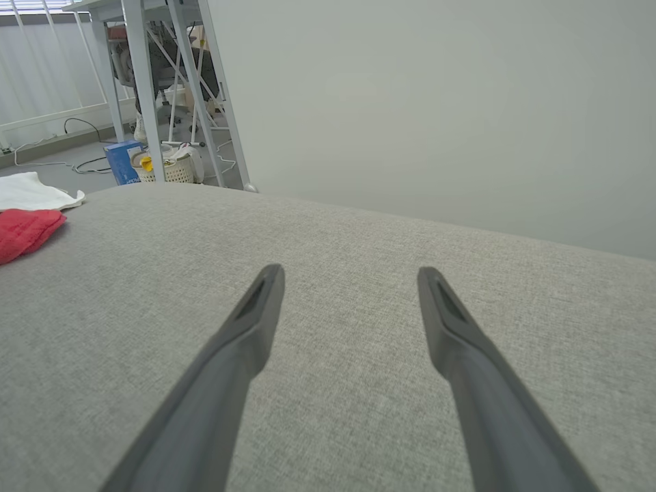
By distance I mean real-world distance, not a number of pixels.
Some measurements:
The distance from point (417, 357) to point (173, 76) is 2.490 m.
Of point (72, 316) and point (313, 96), the more remote from the camera is point (313, 96).
The distance separating point (367, 227) and point (313, 96) is roughly 0.336 m.
Looking at point (400, 24) and point (417, 357), the one further back is point (400, 24).
